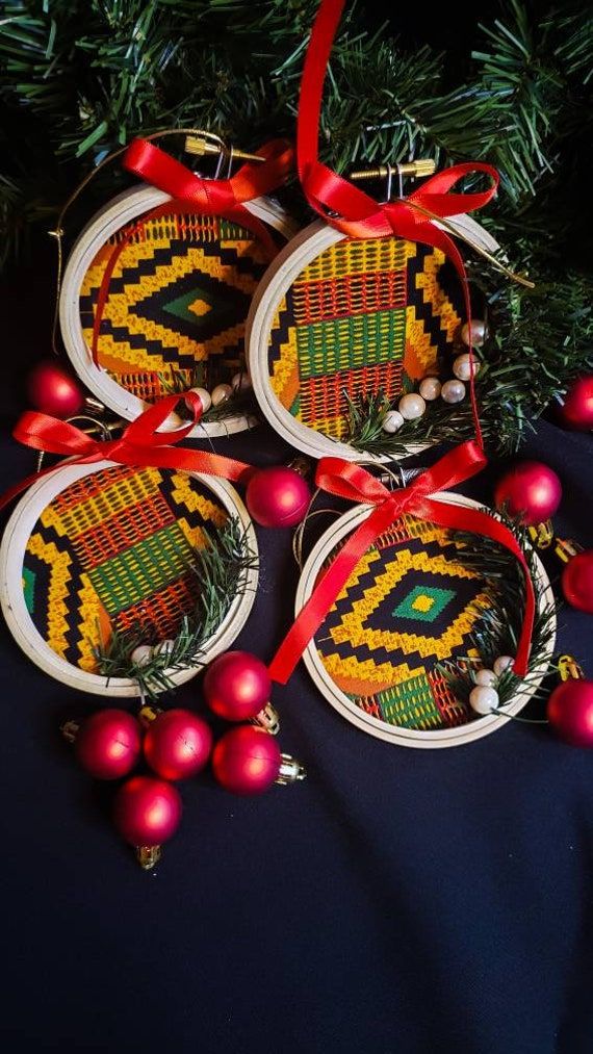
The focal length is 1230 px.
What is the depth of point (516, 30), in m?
0.426
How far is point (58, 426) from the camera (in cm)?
49.5
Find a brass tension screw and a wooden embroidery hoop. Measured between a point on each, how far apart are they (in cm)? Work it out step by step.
Brass tension screw: pixel (216, 150), depth ≈ 44.0 cm
Wooden embroidery hoop: pixel (384, 726), depth ≈ 52.1 cm
Gap across the image ≈ 22.9 cm
Depth gap = 52.1 - 44.0 = 8.1 cm
Distance = sqrt(gap across the image^2 + depth gap^2) = sqrt(22.9^2 + 8.1^2) = 24.3 cm
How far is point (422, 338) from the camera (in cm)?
49.6
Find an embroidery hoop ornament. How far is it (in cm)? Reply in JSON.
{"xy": [86, 255], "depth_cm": 46.3}
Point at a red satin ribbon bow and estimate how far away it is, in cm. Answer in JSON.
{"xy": [379, 521], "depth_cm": 51.5}
